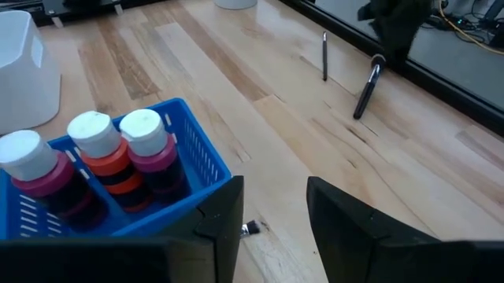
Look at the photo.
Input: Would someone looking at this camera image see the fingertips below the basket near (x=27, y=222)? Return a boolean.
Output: false
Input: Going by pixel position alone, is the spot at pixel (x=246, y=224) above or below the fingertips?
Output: below
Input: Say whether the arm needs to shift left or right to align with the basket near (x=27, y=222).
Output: left
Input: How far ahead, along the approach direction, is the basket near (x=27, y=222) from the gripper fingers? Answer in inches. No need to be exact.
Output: 2 inches
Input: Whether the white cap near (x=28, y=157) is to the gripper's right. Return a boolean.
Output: false
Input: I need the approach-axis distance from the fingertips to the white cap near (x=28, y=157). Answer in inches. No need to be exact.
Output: 2 inches
